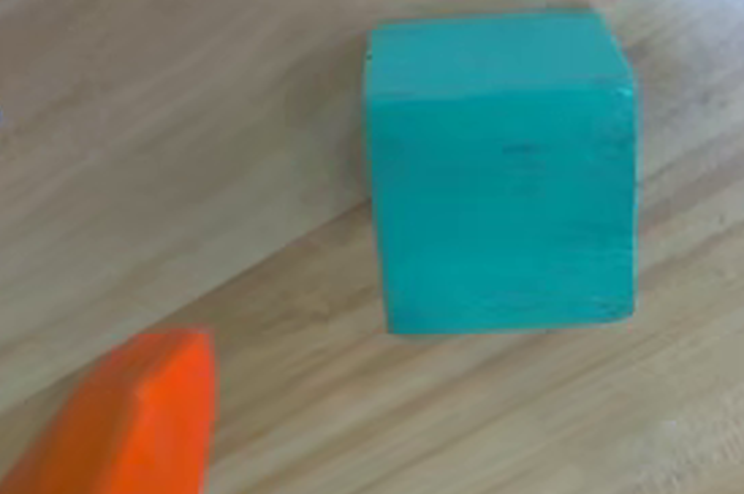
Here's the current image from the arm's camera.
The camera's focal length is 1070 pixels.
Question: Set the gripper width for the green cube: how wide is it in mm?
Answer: about 40 millimetres

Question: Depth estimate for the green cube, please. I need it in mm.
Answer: about 160 millimetres

